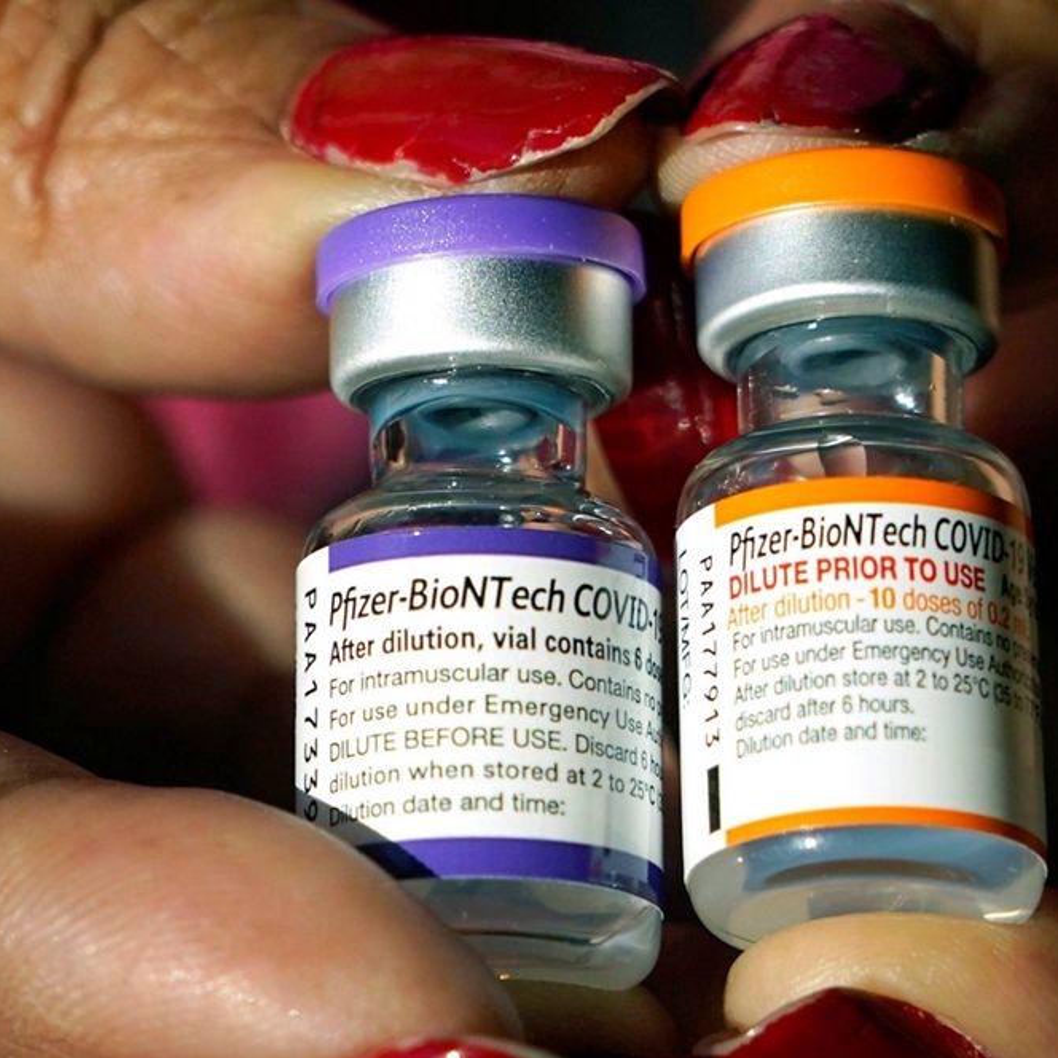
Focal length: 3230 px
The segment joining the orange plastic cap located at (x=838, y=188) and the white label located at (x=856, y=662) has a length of 2.2 centimetres.
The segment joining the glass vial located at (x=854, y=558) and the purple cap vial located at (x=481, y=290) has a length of 2.1 centimetres.
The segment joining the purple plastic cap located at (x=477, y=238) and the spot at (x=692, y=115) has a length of 1.5 centimetres.
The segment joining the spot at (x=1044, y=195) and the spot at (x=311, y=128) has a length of 3.6 centimetres.
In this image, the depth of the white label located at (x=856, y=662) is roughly 13.9 centimetres.
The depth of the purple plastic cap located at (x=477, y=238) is 14.6 centimetres.
